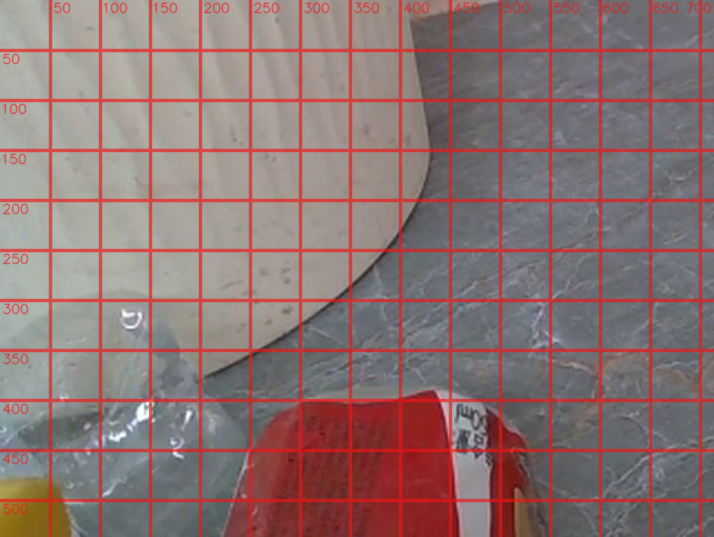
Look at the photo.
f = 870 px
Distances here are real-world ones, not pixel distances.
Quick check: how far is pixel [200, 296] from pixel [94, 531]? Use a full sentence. From pixel [200, 296] to pixel [94, 531] it is 3.0 in.
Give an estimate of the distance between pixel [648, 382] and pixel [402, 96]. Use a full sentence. A string stretched from pixel [648, 382] to pixel [402, 96] would measure 5.1 in.
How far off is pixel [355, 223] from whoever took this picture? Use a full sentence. In this image, the depth of pixel [355, 223] is roughly 11.1 in.
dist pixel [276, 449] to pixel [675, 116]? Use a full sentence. In the real scene, pixel [276, 449] and pixel [675, 116] are separated by 8.8 in, point to point.
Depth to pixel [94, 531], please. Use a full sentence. The camera sees pixel [94, 531] at a depth of 7.9 in.
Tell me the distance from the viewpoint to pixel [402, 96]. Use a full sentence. Pixel [402, 96] has a depth from the camera of 11.7 in.
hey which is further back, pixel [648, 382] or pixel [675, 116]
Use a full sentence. Depth comparison of pixel [648, 382] and pixel [675, 116]: the farther is pixel [675, 116].
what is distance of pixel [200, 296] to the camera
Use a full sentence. In this image, the depth of pixel [200, 296] is roughly 10.2 in.
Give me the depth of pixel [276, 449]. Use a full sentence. Pixel [276, 449] has a depth from the camera of 6.8 in.
